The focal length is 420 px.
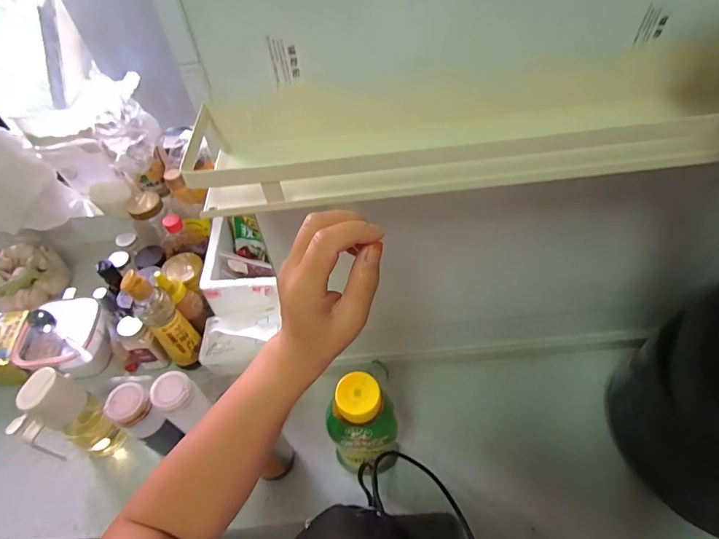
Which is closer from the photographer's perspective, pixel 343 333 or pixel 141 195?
pixel 343 333

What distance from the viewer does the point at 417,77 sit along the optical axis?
1.343 ft

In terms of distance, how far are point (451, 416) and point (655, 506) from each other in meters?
0.29

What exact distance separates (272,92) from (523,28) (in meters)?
0.24

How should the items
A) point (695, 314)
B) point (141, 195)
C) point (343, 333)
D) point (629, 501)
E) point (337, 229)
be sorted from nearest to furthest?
1. point (337, 229)
2. point (343, 333)
3. point (695, 314)
4. point (629, 501)
5. point (141, 195)

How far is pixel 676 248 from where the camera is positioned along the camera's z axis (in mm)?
550

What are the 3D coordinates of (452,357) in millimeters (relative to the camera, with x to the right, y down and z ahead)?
(158, 149, 712)

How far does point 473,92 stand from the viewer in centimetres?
41.6

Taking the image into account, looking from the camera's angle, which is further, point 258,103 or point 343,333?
point 258,103

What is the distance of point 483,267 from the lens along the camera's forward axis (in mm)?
685

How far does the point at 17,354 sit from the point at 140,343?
0.23 metres

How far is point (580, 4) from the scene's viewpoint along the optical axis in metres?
0.38

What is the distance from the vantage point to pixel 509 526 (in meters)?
0.61

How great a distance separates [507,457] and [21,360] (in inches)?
33.01

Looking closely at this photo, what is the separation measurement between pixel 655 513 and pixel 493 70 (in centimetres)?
61.6

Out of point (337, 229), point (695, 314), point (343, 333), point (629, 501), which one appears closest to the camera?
point (337, 229)

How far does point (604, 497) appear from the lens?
0.60m

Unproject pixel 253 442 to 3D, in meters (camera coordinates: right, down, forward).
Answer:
(-0.082, 0.133, 0.320)

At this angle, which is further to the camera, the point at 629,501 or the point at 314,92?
the point at 629,501

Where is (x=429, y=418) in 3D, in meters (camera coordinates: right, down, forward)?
(0.115, 0.247, 0.692)

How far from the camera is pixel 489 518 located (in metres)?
0.62

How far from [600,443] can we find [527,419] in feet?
0.35

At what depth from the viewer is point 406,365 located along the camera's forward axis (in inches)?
28.71
